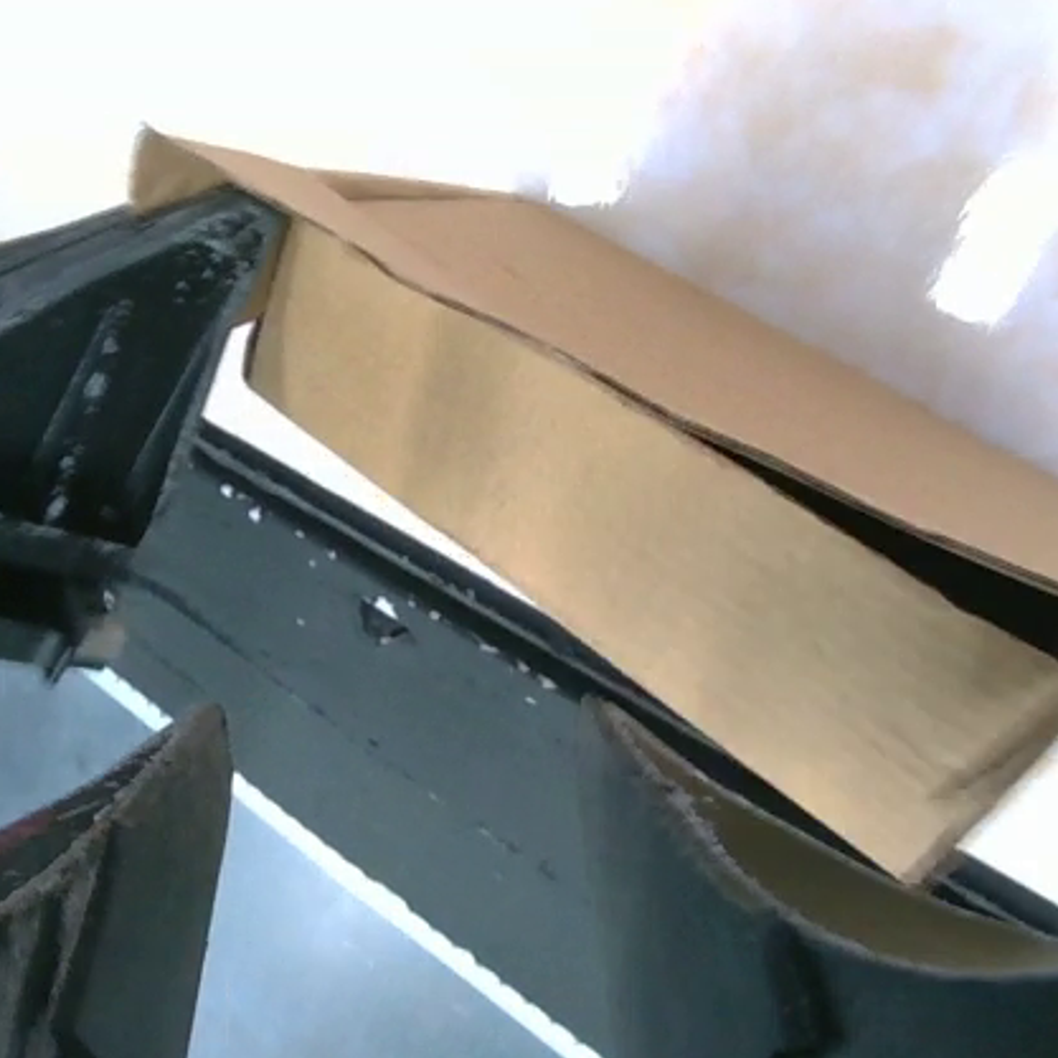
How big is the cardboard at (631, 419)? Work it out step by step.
Physical span: about 18.1 cm
Endpoints: (279, 162), (1057, 731)
Span in pixels = sqrt((1057 - 279)^2 + (731 - 162)^2) = 964 px
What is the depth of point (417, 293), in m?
0.191
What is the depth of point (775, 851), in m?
0.090
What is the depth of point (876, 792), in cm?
16.9
